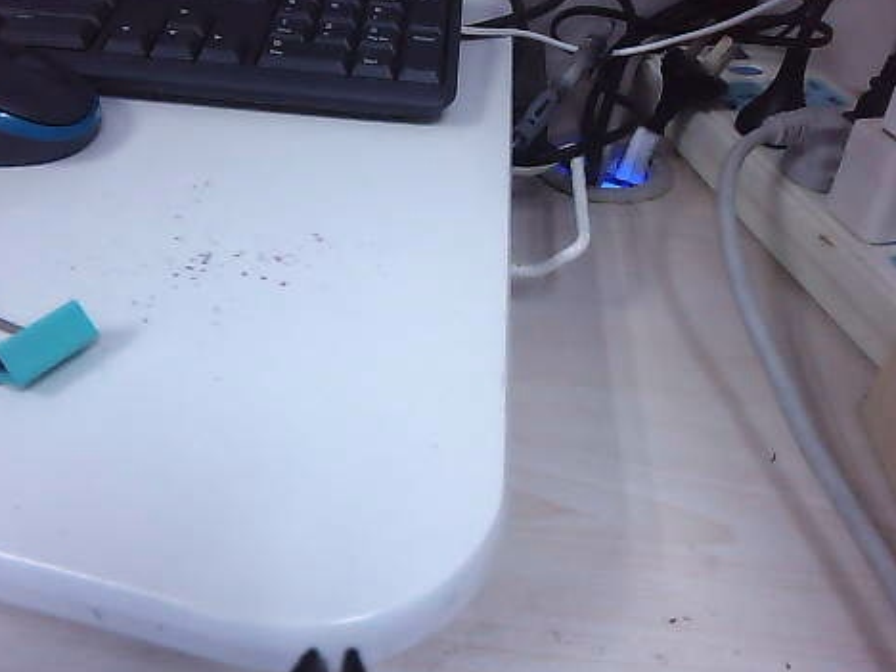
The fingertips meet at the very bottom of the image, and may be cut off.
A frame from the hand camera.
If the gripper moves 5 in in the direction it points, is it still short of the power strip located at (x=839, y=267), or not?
yes

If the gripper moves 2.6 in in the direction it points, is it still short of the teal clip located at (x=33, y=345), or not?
yes

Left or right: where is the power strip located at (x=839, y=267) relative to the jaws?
right

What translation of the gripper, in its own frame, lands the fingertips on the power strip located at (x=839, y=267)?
right 6.9 in, down 3.4 in and forward 10.2 in

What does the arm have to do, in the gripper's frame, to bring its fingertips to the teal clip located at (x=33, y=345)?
left 3.6 in, down 1.5 in and forward 4.8 in

